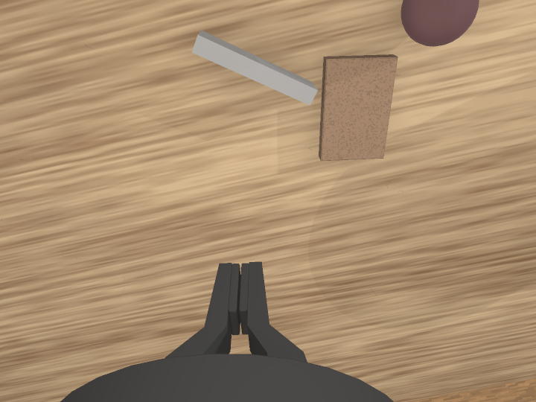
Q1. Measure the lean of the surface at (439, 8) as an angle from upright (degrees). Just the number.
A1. 67

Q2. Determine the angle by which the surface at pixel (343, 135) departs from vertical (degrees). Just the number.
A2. 90

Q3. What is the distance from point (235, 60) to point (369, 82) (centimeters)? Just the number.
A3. 9

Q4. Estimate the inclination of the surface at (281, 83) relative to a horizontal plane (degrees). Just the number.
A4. 0

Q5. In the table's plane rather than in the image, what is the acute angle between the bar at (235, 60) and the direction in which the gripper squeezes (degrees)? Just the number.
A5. 27

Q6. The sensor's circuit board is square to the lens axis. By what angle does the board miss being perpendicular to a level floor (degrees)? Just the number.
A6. 60

